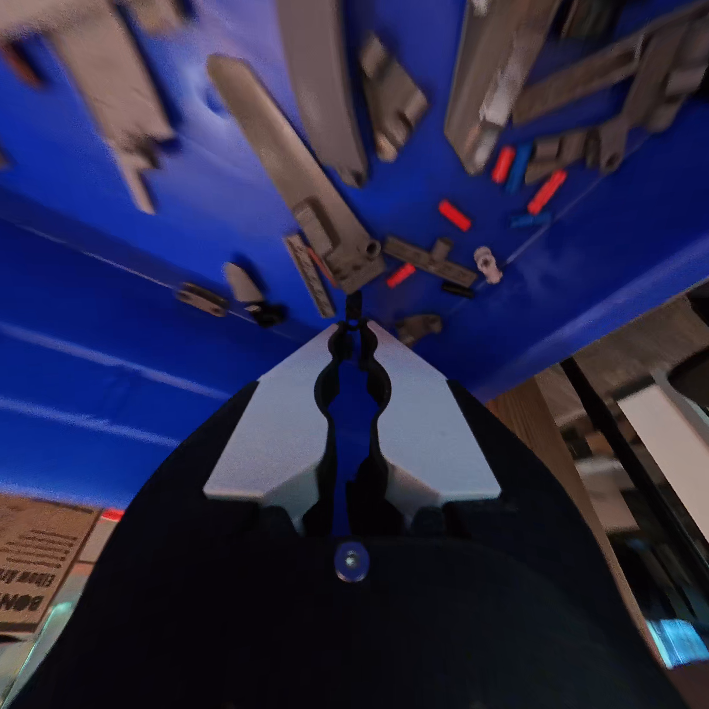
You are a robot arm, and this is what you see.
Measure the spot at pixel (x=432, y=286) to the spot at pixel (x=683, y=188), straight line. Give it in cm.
Roughly 8.7cm.
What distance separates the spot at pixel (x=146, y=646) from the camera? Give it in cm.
Depth: 4.1cm.
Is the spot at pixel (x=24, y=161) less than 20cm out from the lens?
yep
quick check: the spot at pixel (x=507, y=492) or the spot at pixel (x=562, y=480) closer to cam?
Closer: the spot at pixel (x=507, y=492)
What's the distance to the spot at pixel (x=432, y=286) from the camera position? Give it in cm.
It's about 15.2cm away.
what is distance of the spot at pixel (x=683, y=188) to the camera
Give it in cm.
I'd say 9.0cm.
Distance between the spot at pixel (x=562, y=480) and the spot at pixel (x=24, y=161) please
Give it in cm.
Best guess: 52.4cm.
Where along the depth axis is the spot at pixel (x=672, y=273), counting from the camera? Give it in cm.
Estimated at 8.9cm.
